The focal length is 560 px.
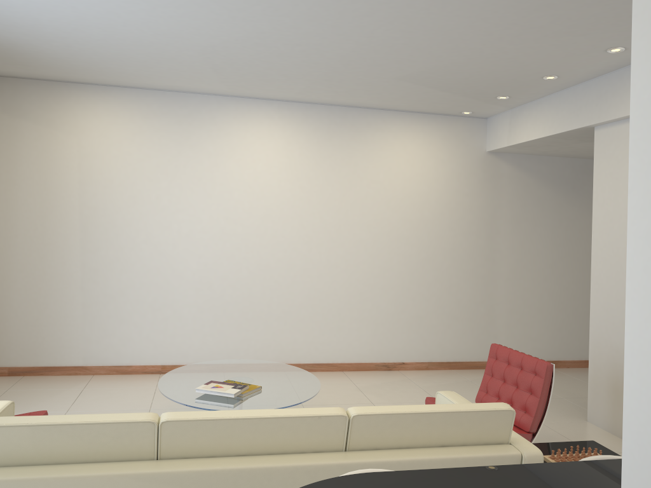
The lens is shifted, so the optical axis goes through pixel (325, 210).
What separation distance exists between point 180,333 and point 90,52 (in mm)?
3132

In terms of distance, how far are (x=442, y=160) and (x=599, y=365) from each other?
2994mm

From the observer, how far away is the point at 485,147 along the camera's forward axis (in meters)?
7.19

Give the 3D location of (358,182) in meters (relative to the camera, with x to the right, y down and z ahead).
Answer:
(0.41, -0.35, 6.83)

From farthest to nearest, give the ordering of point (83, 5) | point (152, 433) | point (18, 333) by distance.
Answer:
point (18, 333) → point (83, 5) → point (152, 433)

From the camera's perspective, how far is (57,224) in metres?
6.10

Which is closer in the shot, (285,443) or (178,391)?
(285,443)

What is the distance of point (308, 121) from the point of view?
22.0 feet

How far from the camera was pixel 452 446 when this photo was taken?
2.54 m

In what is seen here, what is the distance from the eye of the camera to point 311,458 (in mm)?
2341

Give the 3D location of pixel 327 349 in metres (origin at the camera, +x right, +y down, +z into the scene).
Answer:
(0.02, 1.66, 6.70)

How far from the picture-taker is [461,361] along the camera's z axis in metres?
7.05

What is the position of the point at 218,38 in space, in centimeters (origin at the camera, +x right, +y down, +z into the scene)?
(-86, -139, 453)

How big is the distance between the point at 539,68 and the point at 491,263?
291 centimetres

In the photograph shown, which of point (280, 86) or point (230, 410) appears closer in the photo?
point (230, 410)

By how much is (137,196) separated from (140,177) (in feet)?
0.71

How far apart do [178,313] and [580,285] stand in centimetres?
515

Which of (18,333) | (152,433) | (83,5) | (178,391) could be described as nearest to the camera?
(152,433)

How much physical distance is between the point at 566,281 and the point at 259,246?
4.06 meters

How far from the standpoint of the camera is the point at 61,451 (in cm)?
218

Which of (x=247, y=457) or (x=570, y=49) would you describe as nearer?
(x=247, y=457)

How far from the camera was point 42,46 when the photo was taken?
4920 millimetres

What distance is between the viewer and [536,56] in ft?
15.4
